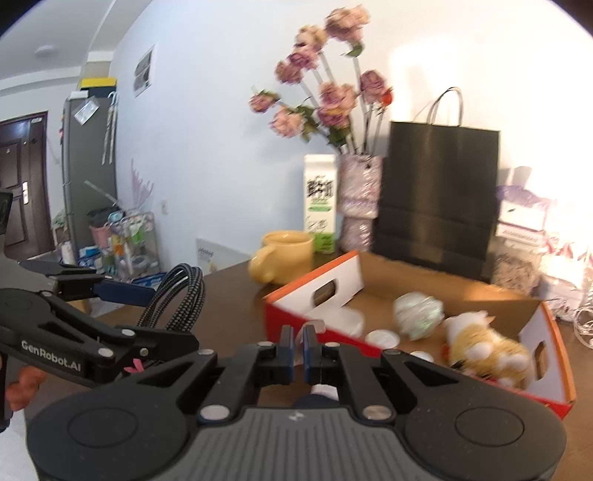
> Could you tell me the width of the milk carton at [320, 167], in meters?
Maybe 0.074 meters.
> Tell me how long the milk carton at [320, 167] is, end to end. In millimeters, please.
I'd put the milk carton at [320, 167] at 237 millimeters.
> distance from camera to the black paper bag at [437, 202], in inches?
Maybe 20.1 inches.
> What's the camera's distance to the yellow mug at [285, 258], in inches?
The depth is 18.6 inches.
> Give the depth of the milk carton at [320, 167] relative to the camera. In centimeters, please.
Close to 60.8 centimeters.
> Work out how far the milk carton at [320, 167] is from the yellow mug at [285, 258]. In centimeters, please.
It comes to 26.3 centimeters.
